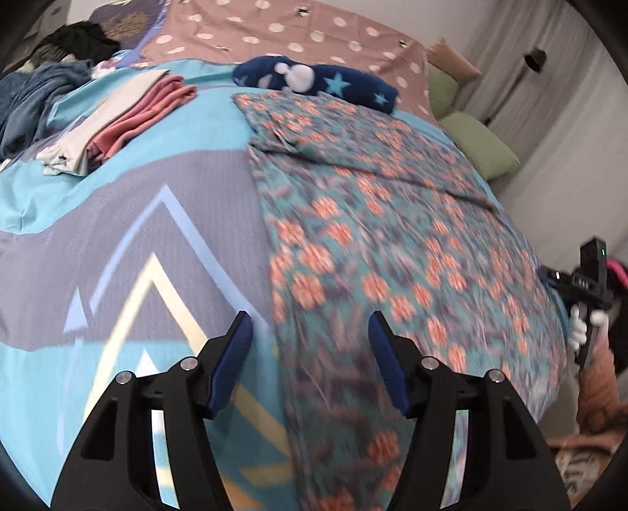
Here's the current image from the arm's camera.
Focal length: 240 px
Q1. Which is nearest the camera out of the spot at column 494, row 180 and the spot at column 513, row 289?
A1. the spot at column 513, row 289

Q2. What's the range from the camera to the blue-and-grey patterned bedspread at column 118, row 244 in m?
A2. approximately 0.125 m

Q3. Which is closer: the spot at column 393, row 241, the spot at column 354, row 306?
A3. the spot at column 354, row 306

